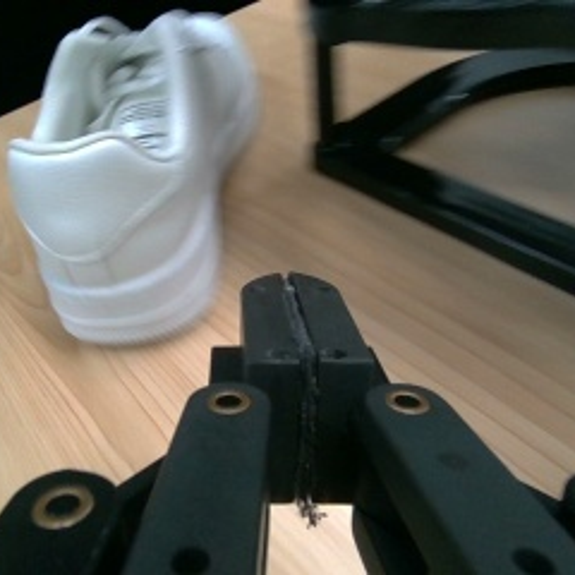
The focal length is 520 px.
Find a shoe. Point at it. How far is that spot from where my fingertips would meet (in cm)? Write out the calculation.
Where the fingertips would meet: at (282, 317), depth ≈ 11.2 cm
Shoe: at (120, 161), depth ≈ 19.1 cm
Ahead = object depth - fingertip depth = 19.1 - 11.2 = 7.9 cm
Right of the fingertips ≈ -5.3 cm
Down from the fingertips ≈ -5.2 cm
Straight-line distance = sqrt(ahead^2 + right^2 + down^2) = sqrt(7.9^2 + (-5.3)^2 + (-5.2)^2) = 10.8 cm
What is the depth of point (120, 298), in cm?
22.4
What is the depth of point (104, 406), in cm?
22.4
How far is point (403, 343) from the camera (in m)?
0.220
